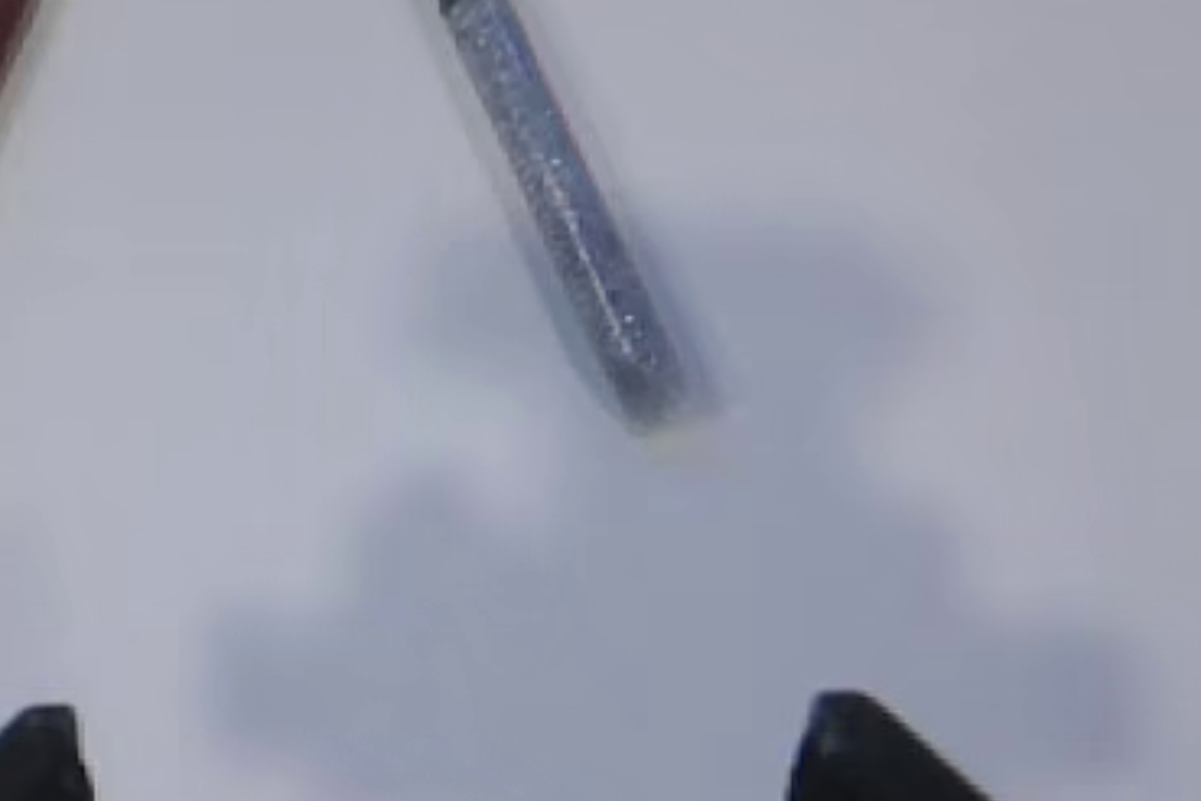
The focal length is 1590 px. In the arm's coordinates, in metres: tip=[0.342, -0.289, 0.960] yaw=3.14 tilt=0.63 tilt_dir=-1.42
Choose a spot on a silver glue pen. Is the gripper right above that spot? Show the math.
Silver glue pen: at (593, 268)
Where the gripper would land: (519, 729)
Gap right in the picture ≈ 0.017 m
Gap up in the picture ≈ 0.087 m
Picture right, in the arm's axes = (cos(yaw), sin(yaw)) = (cos(3.14), sin(3.14)) = (-1.000, 0.002)
Picture up, in the arm's axes = (-sin(yaw), cos(yaw)) = (-0.002, -1.000)
Move = gap right * picture right + gap up * picture up = 0.017 * (-1.000, 0.002) + 0.087 * (-0.002, -1.000) = (-0.017, -0.087) m
New position = tip + move = (0.342, -0.289) + (-0.017, -0.087) = (0.325, -0.376) m
Length of the move = sqrt((-0.017)^2 + (-0.087)^2) = 0.089 m
Lined up (within 0.02 m)? 0.089 >= 0.02, so no
